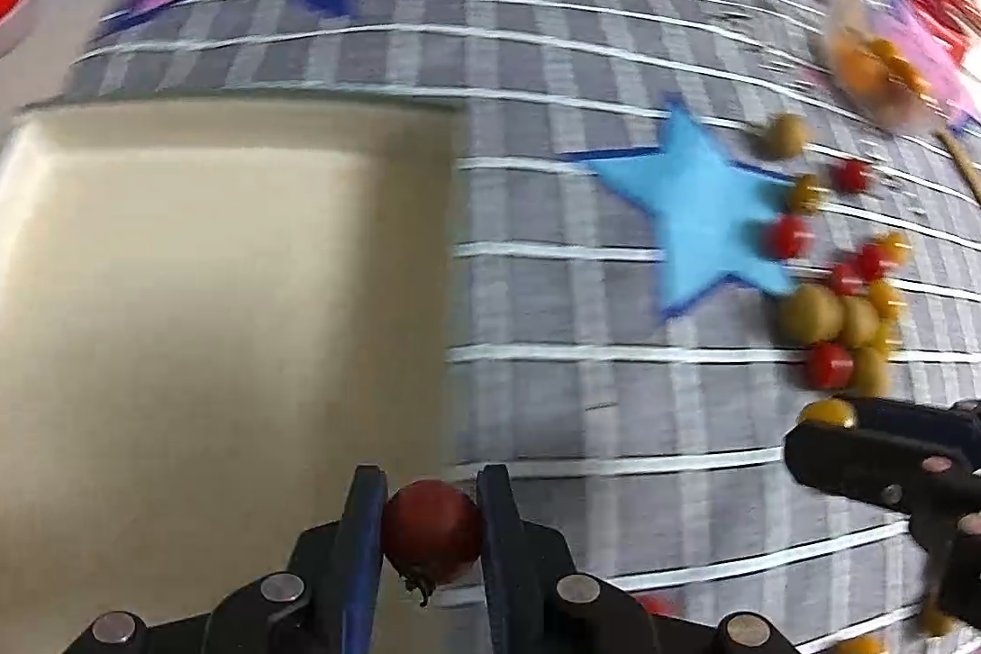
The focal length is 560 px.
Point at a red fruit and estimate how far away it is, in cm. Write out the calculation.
Pixel: (429, 519)
Edge pixels: (391, 564), (471, 498)
Size in pixels = sqrt((471 - 391)**2 + (564 - 498)**2) = 104 px
Physical size ~ 2.2 cm
Depth = focal length * physical size / size in pixels = 560 * 2.2 / 104 = 11.8 cm
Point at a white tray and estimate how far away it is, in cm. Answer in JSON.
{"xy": [194, 307], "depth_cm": 19.7}
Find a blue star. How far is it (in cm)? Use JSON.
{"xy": [709, 205], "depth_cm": 23.2}
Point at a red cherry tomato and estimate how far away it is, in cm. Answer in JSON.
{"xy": [789, 239], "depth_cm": 21.4}
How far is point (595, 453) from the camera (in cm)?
19.0
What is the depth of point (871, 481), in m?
0.10
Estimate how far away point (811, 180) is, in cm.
22.2
